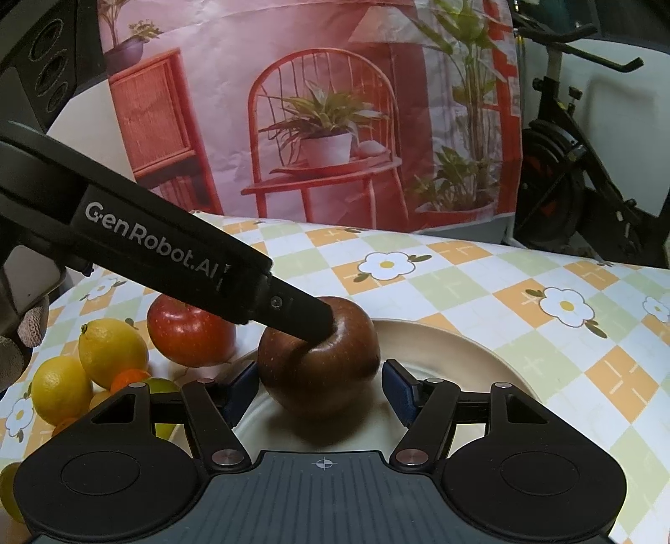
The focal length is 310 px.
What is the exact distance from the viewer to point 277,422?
0.560ft

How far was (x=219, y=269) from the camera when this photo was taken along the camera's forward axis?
0.225ft

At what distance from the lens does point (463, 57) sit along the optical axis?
67.6 cm

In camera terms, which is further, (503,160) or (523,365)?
(503,160)

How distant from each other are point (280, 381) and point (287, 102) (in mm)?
767

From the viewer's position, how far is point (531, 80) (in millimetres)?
755

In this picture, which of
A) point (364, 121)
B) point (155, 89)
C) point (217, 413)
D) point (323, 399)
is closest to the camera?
point (217, 413)

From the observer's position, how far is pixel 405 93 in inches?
28.53

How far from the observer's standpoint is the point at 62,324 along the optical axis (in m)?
0.314

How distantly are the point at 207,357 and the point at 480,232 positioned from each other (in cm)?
109.7

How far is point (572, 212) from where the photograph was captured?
815mm

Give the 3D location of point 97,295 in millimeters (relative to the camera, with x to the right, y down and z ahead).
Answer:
(-317, 4, 361)

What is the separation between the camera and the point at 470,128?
811 millimetres

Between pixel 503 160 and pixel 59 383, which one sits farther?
pixel 503 160

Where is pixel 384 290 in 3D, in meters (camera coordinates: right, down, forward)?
(0.055, -0.002, 0.272)

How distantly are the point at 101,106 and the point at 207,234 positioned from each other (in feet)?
4.005

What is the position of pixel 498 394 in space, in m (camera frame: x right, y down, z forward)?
(0.053, 0.031, 0.080)

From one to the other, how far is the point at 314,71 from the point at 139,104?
1.487 ft

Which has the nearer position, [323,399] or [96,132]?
[323,399]

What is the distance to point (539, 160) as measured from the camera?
868 mm

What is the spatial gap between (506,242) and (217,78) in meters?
1.164

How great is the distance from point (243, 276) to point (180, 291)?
1.6 centimetres

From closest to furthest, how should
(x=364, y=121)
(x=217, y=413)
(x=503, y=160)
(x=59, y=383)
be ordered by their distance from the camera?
1. (x=217, y=413)
2. (x=59, y=383)
3. (x=364, y=121)
4. (x=503, y=160)
